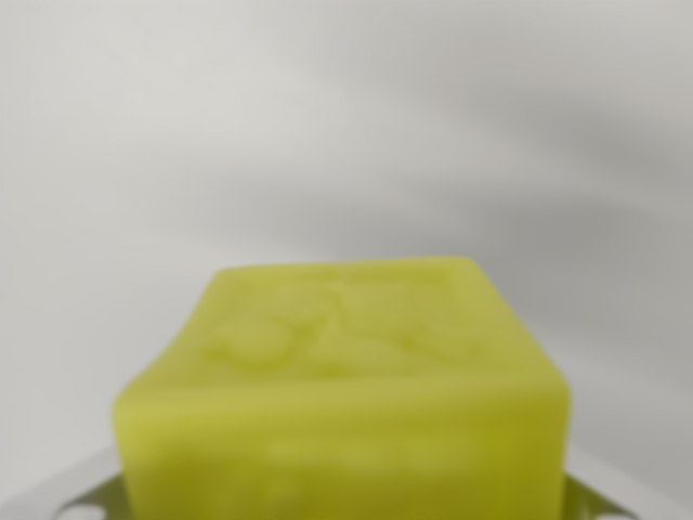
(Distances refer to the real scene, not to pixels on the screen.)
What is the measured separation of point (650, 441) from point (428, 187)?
18.5 centimetres

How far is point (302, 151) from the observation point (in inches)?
9.92

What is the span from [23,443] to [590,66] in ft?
1.12

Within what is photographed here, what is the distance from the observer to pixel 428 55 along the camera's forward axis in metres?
0.24

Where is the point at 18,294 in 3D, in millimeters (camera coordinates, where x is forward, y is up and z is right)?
(271, -16, -165)

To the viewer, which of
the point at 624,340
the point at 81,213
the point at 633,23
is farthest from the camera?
the point at 624,340

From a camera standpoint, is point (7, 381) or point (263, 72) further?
point (7, 381)

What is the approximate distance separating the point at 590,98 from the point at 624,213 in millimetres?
57

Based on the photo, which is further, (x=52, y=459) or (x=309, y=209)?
(x=52, y=459)

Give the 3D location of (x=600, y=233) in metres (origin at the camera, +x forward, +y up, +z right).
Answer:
(0.264, 0.014, 0.117)

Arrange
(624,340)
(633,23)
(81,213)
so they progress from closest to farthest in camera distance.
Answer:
1. (633,23)
2. (81,213)
3. (624,340)

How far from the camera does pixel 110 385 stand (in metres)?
0.29

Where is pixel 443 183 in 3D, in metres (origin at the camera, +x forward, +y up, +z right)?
(0.257, 0.037, 0.041)

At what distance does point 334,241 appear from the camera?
0.27 m

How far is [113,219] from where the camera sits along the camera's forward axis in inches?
10.28

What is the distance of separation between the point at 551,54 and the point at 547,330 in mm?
131

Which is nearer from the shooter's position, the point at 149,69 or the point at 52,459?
the point at 149,69

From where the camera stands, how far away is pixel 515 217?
261 millimetres

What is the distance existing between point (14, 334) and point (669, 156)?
0.33 m

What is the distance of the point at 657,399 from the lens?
0.951 feet

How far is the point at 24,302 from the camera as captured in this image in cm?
27.3

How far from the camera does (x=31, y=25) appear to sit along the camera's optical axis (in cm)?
23.6

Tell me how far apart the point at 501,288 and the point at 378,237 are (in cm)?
6.7
